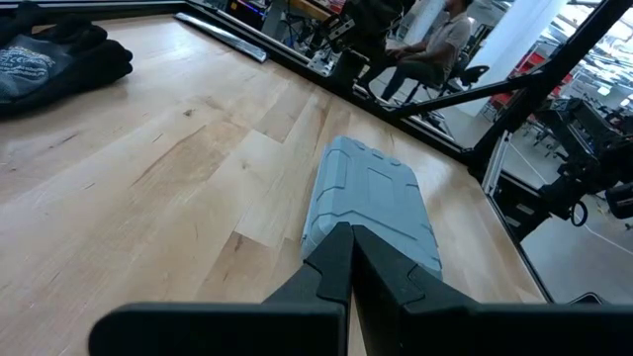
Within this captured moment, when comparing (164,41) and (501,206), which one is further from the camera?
(501,206)

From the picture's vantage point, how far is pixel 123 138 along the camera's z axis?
0.296 meters

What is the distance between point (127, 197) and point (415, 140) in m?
0.591

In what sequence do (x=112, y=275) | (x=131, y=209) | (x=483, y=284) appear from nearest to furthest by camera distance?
(x=112, y=275), (x=131, y=209), (x=483, y=284)

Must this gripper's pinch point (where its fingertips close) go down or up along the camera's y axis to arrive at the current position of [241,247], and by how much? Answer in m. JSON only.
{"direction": "down", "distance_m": 0.035}

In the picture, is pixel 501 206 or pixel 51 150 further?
pixel 501 206

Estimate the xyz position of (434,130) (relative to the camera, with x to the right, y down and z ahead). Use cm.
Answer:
(27.4, -12.2, 75.9)

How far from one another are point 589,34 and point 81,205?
0.839m

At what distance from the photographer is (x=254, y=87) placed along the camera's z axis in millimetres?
525

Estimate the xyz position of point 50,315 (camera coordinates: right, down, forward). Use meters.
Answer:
(-0.142, 0.071, 0.168)

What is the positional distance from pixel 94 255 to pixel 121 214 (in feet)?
0.130

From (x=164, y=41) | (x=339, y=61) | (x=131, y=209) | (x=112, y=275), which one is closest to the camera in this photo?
(x=112, y=275)

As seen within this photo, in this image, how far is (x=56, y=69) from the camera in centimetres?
29.4

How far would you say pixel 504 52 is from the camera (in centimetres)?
384.8

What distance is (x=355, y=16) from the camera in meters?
0.516

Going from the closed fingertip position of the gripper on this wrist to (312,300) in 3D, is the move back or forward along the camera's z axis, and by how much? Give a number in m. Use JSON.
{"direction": "back", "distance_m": 0.051}

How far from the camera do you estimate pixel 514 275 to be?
428mm

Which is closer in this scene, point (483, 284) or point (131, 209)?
point (131, 209)

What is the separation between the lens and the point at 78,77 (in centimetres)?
30.8

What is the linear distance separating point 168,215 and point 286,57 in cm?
54.6

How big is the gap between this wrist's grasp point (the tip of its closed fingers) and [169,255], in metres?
0.167

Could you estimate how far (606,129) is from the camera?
2.205ft

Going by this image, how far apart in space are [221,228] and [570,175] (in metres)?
0.821

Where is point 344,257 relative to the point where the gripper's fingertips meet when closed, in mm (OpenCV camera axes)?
(-4, -1, -32)

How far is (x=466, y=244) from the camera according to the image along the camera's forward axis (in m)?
0.433

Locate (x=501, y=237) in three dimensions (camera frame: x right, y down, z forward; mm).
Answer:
(291, 90, 507)

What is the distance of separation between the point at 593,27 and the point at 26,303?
0.877m
